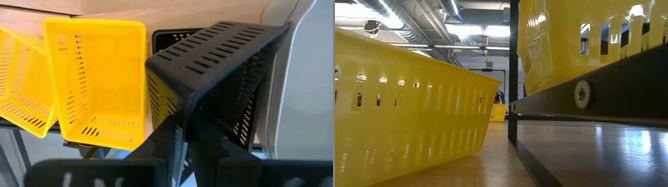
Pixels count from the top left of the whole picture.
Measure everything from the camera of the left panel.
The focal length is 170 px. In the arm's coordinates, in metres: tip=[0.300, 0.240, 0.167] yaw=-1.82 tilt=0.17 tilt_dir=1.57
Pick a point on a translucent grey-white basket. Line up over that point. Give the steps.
Translucent grey-white basket: pixel (307, 88)
Where the gripper would land: (191, 68)
Offset right in the picture: about 0.153 m
Offset up in the picture: about -0.020 m
Picture right, in the arm's axes = (cos(yaw), sin(yaw)) = (cos(-1.82), sin(-1.82)) = (-0.247, -0.969)
Picture up, in the arm's axes = (-sin(yaw), cos(yaw)) = (0.969, -0.247)
Move = offset right * picture right + offset up * picture up = 0.153 * (-0.247, -0.969) + (-0.020) * (0.969, -0.247) = (-0.057, -0.143) m
New position = tip + move = (0.300, 0.240) + (-0.057, -0.143) = (0.243, 0.097) m
Distance to move = sqrt((-0.057)^2 + (-0.143)^2) = 0.154 m
Lined up before moving (within 0.02 m)? 0.154 >= 0.02, so no
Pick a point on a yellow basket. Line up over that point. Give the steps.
Yellow basket: pixel (101, 78)
Where the gripper would land: (191, 68)
Offset right in the picture: about -0.132 m
Offset up in the picture: about -0.019 m
Picture right, in the arm's axes = (cos(yaw), sin(yaw)) = (cos(-1.82), sin(-1.82)) = (-0.247, -0.969)
Picture up, in the arm's axes = (-sin(yaw), cos(yaw)) = (0.969, -0.247)
Move = offset right * picture right + offset up * picture up = -0.132 * (-0.247, -0.969) + (-0.019) * (0.969, -0.247) = (0.014, 0.133) m
New position = tip + move = (0.300, 0.240) + (0.014, 0.133) = (0.314, 0.373) m
Distance to move = sqrt(0.014^2 + 0.133^2) = 0.134 m
Lined up before moving (within 0.02 m)? 0.134 >= 0.02, so no
